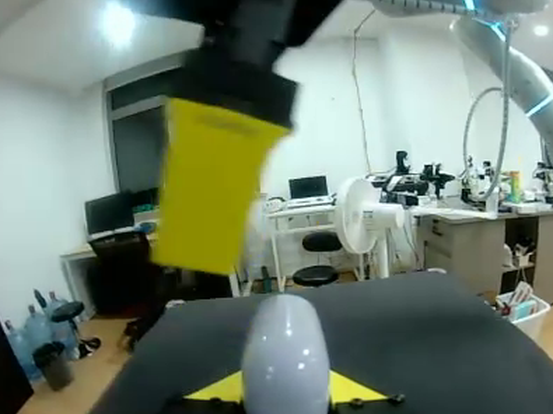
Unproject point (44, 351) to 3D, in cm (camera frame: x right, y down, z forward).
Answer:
(-154.4, 84.3, 129.9)

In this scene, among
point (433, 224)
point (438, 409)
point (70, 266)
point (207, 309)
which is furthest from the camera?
point (70, 266)

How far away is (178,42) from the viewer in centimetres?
244.9

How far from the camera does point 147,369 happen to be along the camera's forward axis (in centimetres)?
39.1

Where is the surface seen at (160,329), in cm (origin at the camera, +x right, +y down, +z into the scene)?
(-24.5, 24.5, 54.0)

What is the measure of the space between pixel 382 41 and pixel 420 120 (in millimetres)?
958

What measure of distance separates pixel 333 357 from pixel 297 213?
1862 millimetres

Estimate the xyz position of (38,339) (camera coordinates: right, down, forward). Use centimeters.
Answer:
(-174.2, 83.9, 144.3)

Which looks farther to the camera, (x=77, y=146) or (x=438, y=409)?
(x=77, y=146)

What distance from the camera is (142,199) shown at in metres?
3.08

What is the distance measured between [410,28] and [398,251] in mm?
2286

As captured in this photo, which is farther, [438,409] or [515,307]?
[515,307]

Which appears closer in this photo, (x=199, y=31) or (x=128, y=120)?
(x=199, y=31)

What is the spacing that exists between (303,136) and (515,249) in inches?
81.42

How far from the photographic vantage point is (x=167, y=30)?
216.6 cm

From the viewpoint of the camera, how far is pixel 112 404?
0.30 m

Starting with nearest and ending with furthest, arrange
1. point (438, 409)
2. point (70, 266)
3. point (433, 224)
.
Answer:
point (438, 409)
point (433, 224)
point (70, 266)

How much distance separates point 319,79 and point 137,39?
1.77 metres

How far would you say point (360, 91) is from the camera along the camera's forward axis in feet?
8.95

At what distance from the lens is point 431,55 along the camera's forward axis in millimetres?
2444

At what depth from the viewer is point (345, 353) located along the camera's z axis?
1.252ft

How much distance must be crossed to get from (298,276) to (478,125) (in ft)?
8.18

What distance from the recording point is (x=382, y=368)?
1.081 ft
